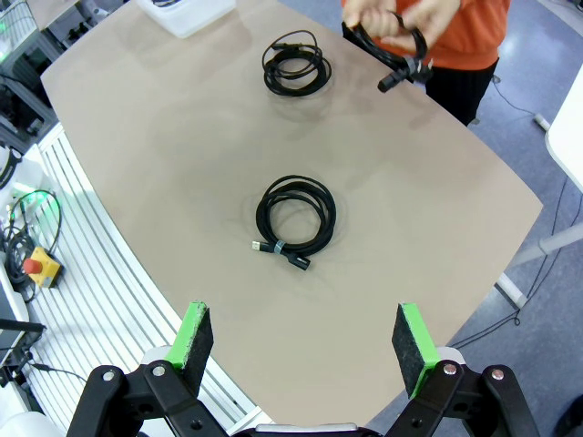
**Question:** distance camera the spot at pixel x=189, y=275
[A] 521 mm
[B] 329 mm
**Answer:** [A] 521 mm

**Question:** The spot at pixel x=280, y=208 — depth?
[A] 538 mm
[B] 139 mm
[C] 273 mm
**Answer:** [A] 538 mm

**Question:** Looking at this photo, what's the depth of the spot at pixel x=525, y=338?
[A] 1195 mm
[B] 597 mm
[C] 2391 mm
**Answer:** [A] 1195 mm

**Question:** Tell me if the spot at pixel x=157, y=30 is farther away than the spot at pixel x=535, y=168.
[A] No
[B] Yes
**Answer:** [A] No

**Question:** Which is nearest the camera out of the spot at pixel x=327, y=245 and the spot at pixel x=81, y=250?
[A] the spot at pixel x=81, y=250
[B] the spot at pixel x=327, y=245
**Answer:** [B] the spot at pixel x=327, y=245

